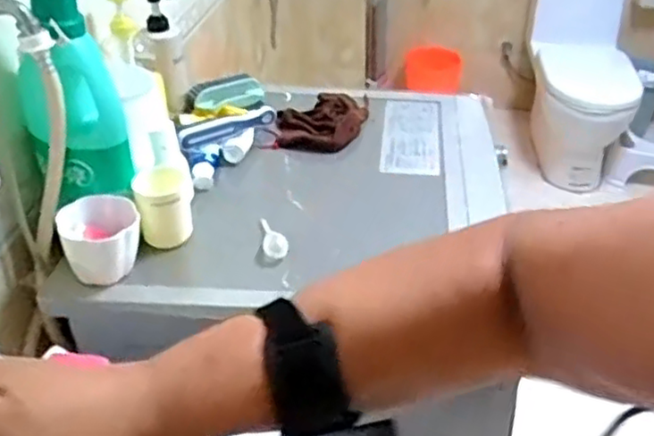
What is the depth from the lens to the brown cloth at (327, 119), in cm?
114.7
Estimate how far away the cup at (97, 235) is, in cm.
80.5
